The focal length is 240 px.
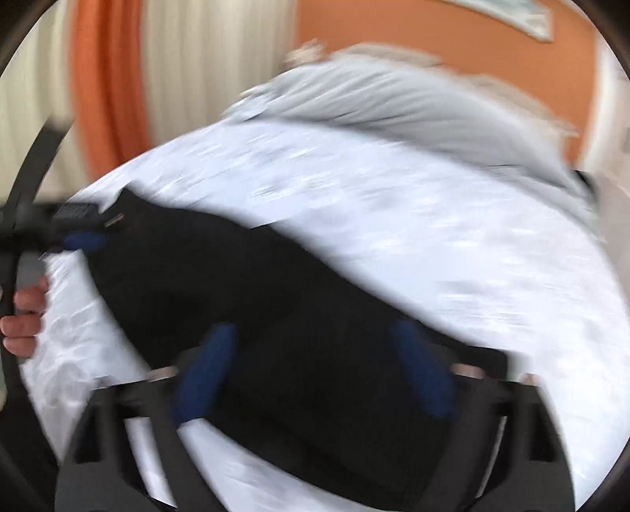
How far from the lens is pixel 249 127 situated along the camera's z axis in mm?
747

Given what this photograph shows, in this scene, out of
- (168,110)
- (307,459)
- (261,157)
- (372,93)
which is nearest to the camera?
(307,459)

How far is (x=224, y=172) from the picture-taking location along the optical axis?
0.475m

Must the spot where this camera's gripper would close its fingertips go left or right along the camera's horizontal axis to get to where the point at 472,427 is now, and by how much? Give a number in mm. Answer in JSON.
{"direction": "right", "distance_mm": 44}

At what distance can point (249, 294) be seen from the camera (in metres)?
0.240

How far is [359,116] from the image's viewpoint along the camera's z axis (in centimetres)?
72.4

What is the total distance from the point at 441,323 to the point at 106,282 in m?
0.425

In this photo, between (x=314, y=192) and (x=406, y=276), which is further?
(x=314, y=192)

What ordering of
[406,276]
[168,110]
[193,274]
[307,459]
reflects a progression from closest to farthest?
[307,459] → [193,274] → [406,276] → [168,110]

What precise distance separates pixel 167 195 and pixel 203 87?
4.467ft

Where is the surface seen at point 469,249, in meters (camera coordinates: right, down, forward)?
(0.261, -0.011, 0.346)

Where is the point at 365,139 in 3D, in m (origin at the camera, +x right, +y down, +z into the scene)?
(0.171, -0.383, 0.719)

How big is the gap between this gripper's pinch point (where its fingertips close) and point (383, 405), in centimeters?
10.7

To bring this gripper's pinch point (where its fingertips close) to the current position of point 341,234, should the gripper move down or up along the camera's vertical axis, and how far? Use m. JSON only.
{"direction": "up", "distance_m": 0.068}

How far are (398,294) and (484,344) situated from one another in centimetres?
13.1

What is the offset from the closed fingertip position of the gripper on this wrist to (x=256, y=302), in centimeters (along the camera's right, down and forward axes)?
(-5.8, 1.0, 10.5)

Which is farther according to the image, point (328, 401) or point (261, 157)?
point (261, 157)

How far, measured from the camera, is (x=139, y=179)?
457 mm

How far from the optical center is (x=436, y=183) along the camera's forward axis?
51.6 centimetres

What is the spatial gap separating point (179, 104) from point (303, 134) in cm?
109.0

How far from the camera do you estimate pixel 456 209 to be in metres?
0.438

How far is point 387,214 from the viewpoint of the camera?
39.4 centimetres

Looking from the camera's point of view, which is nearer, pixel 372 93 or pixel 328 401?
pixel 328 401

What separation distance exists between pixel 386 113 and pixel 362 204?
494 mm

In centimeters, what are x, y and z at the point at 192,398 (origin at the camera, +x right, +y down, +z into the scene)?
(-4.1, 4.9, 6.5)

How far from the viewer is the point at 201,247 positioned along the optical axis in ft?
0.922

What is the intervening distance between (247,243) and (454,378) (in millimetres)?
261
